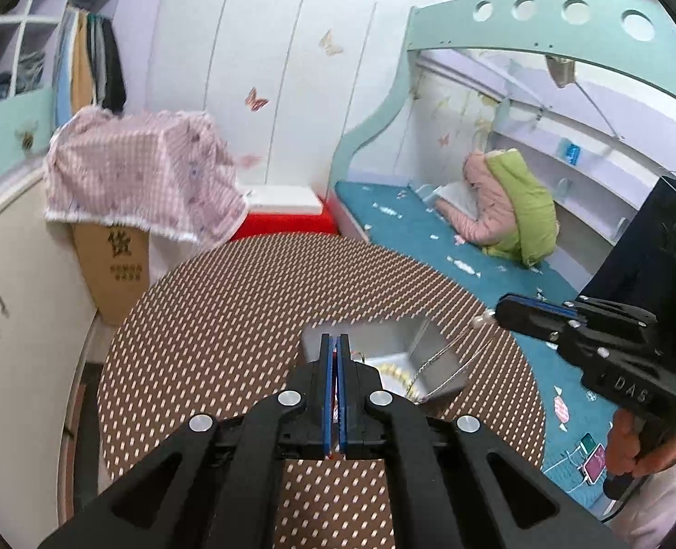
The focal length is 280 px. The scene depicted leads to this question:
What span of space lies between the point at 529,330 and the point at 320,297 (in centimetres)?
29.3

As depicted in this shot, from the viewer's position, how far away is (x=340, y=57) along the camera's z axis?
1.184m

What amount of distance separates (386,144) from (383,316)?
4.871ft

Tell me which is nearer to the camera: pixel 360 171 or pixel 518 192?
pixel 518 192

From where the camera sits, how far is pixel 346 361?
0.319 feet

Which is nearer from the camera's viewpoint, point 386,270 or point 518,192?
point 386,270

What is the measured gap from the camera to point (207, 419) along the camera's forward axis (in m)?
0.065

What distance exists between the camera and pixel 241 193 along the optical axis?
130.8 cm

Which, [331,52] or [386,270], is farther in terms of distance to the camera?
[331,52]

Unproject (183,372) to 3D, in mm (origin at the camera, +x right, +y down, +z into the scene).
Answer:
(-160, 102, 249)

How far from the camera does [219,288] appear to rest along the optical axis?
359 millimetres

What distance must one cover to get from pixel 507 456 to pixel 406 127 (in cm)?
180.0

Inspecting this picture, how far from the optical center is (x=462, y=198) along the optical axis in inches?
55.41

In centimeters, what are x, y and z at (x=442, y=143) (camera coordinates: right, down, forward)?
(70.0, -87.3, 165.1)

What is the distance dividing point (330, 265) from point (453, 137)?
5.569ft

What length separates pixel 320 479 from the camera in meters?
0.196

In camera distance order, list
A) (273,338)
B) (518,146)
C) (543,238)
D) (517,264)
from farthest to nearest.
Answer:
(518,146), (517,264), (543,238), (273,338)

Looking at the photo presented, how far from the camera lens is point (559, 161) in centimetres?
117.3

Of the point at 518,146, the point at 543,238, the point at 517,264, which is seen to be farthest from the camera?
the point at 518,146

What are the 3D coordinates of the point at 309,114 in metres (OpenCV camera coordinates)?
(-0.150, -0.871, 1.363)

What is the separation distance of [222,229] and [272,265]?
3.066 feet

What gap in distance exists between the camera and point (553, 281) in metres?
1.229

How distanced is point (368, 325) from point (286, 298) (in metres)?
0.143
